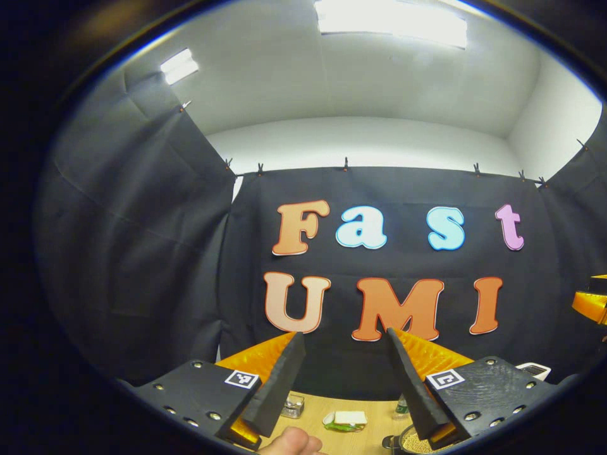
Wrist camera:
[INFO] the spot at (494, 318) camera distance (cm): 48.4
[INFO] the spot at (250, 235) camera distance (cm): 107.9
[INFO] the spot at (267, 200) camera distance (cm): 114.7
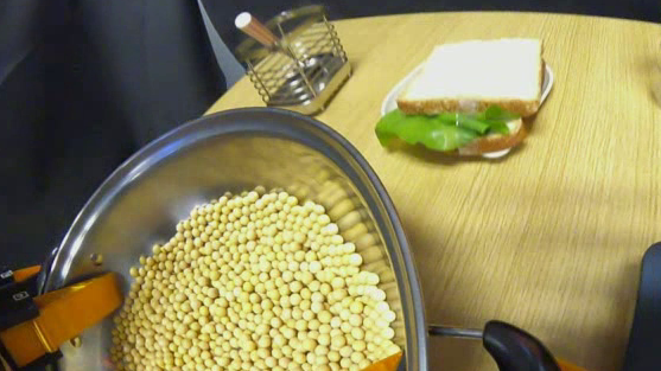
[INFO] the spot at (652, 364) camera distance (cm): 10.0
[INFO] the spot at (559, 247) camera distance (cm): 18.3
[INFO] the spot at (277, 205) camera distance (cm): 23.8
